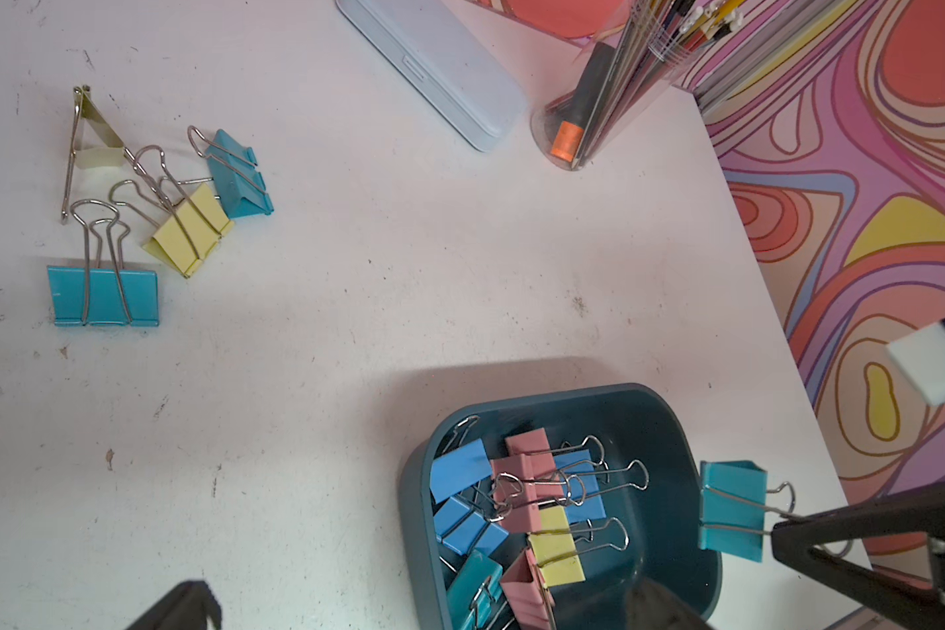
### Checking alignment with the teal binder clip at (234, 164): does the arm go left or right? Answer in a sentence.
Relative to the end effector, the teal binder clip at (234, 164) falls on the left.

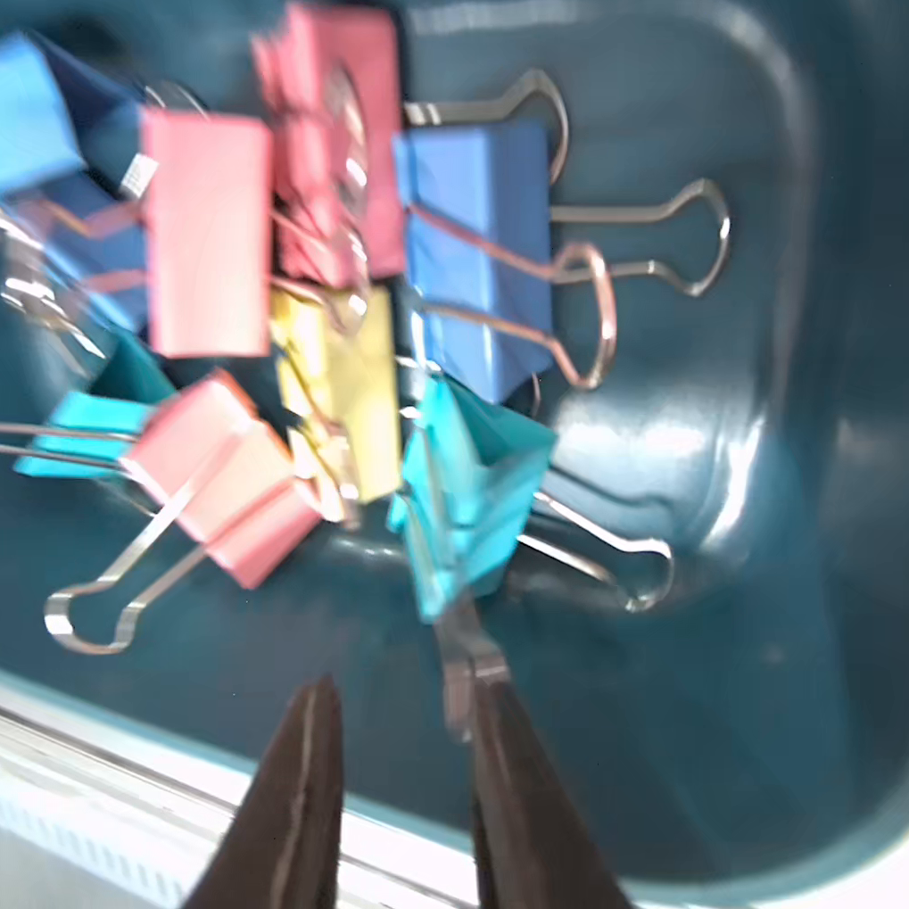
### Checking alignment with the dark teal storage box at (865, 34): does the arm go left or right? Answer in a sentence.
Relative to the end effector, the dark teal storage box at (865, 34) falls on the right.

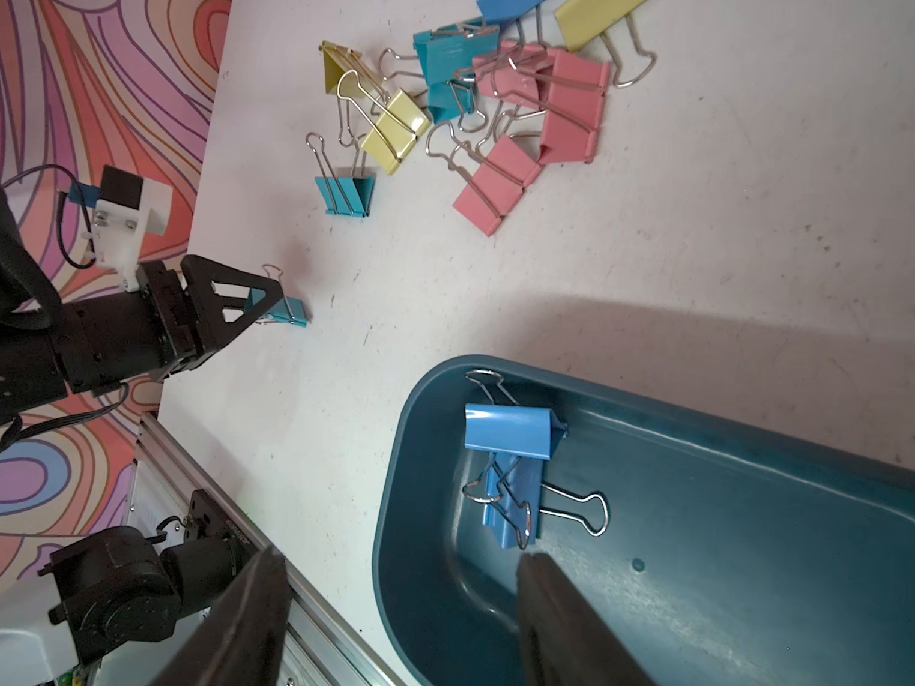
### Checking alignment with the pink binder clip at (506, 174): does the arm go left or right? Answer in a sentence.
Relative to the end effector, the pink binder clip at (506, 174) falls on the right.

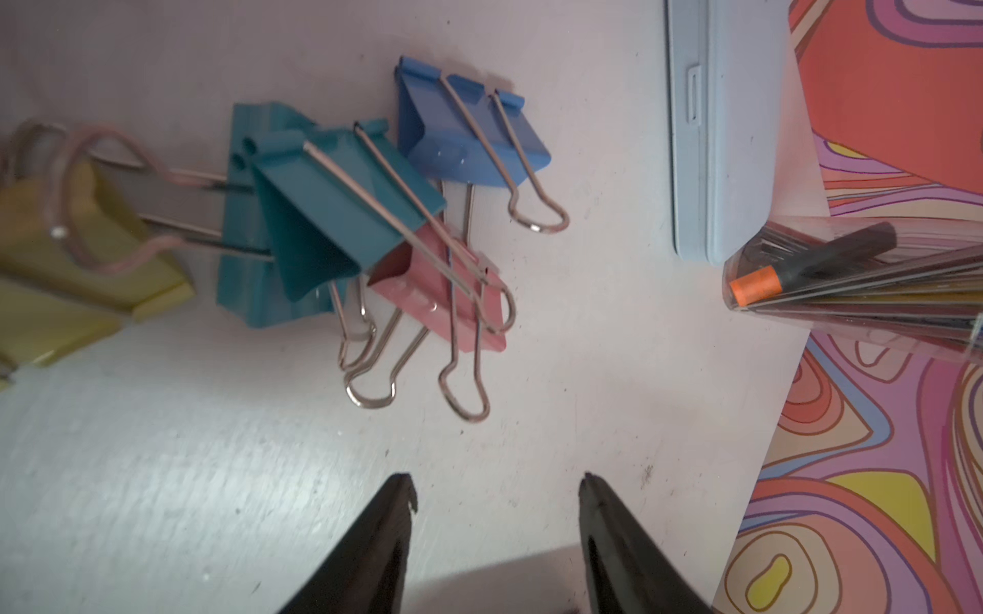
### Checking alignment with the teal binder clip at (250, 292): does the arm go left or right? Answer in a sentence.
Relative to the end effector, the teal binder clip at (250, 292) falls on the left.

